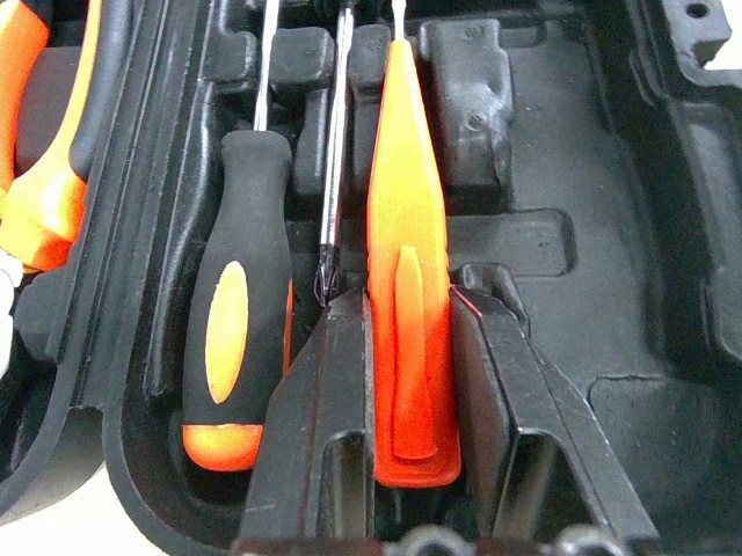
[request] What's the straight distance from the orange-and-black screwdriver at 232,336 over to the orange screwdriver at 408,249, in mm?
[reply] 41 mm or so.
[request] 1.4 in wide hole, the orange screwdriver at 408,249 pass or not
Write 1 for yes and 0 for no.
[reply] 1
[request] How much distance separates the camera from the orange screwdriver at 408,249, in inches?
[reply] 3.4 in from the camera.
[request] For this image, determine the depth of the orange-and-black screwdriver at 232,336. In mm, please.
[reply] It's about 95 mm away.
